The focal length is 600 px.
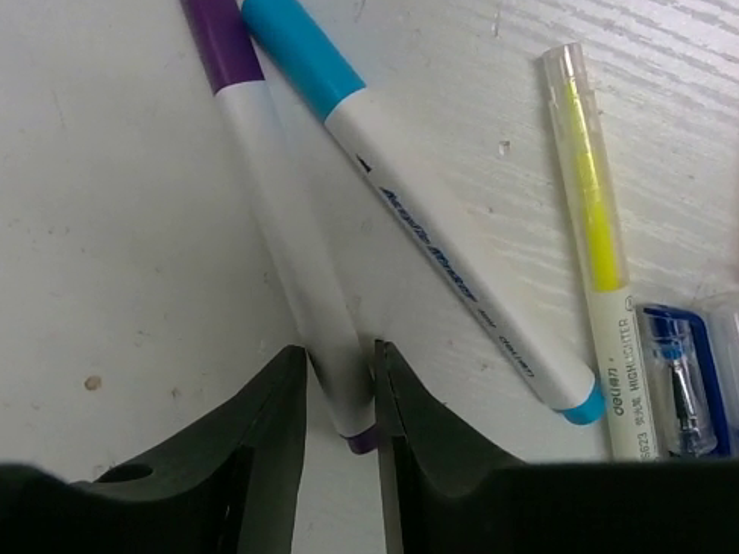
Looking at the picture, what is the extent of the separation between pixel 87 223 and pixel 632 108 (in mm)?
134

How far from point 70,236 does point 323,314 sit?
0.230 ft

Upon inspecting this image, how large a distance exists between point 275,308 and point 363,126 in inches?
1.99

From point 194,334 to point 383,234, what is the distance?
0.057 metres

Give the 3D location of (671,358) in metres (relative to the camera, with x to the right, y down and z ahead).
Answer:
(0.068, 0.019, 0.136)

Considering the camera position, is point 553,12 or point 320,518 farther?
point 320,518

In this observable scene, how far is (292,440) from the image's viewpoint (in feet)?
0.383

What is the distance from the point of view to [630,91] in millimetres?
130

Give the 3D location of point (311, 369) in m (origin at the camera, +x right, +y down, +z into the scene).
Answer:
(-0.015, 0.024, 0.155)

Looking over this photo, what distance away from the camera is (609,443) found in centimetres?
14.8

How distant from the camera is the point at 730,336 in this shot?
0.447 ft

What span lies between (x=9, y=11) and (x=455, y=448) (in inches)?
5.77

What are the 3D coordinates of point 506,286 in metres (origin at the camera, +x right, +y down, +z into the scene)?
(0.032, 0.002, 0.141)

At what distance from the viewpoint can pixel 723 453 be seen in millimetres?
139

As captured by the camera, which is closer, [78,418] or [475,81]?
[475,81]

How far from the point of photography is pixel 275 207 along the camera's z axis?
14.4 cm

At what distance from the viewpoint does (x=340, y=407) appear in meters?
0.154

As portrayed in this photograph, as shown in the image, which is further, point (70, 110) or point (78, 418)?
point (78, 418)

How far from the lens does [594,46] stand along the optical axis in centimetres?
12.8

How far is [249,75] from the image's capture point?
13.7 centimetres
